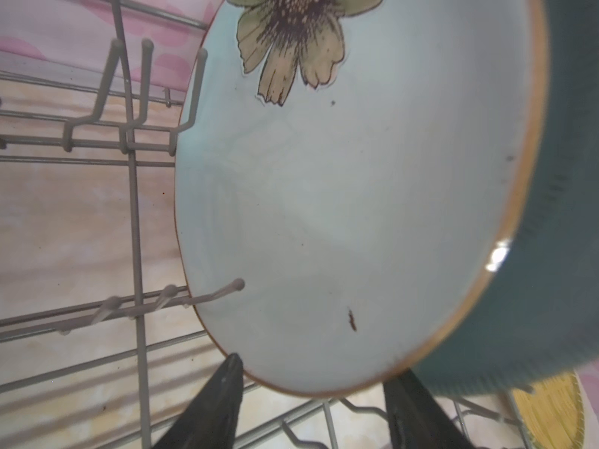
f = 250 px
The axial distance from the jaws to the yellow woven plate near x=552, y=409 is 0.129 m.
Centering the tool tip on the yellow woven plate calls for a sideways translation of 0.320 m to the right.
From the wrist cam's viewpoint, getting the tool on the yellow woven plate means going down.
